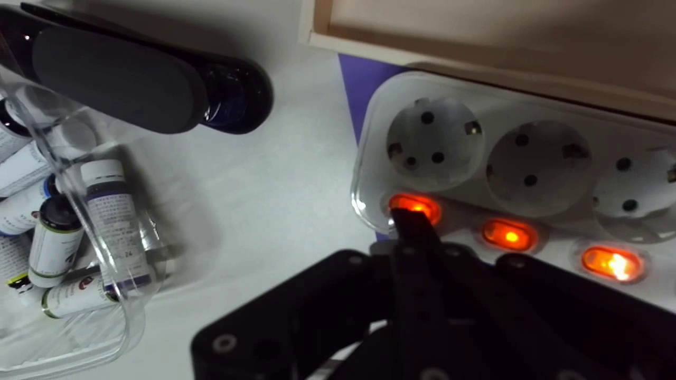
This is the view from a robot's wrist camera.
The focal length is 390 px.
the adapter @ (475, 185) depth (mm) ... 167
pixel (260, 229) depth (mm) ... 238
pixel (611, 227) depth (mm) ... 163
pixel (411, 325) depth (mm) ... 85
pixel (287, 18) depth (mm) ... 198
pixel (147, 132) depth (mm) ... 234
